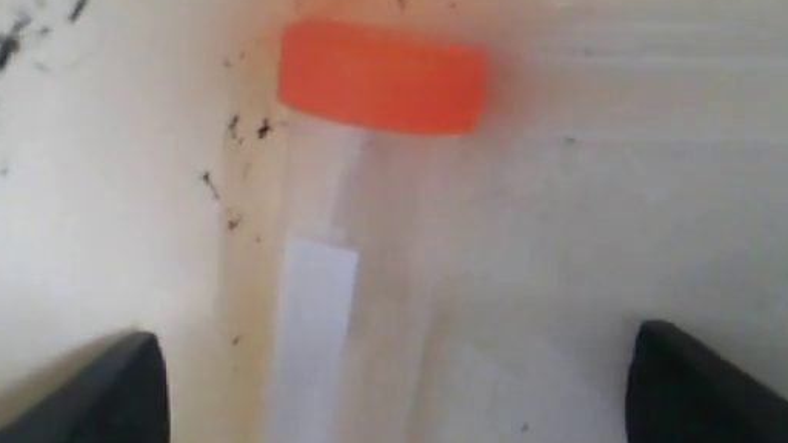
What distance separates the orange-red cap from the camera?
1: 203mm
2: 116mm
2: 116mm
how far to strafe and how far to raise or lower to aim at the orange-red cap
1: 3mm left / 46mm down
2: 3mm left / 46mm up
2: 3mm left / 46mm up
